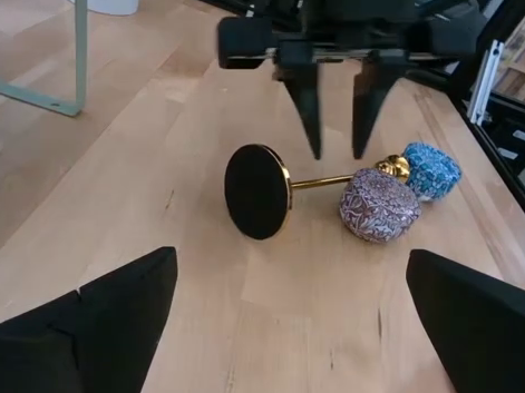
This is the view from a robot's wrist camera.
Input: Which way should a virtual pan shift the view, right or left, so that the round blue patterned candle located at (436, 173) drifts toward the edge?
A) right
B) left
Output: B) left
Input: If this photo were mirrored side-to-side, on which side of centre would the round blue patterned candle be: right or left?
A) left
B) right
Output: A) left
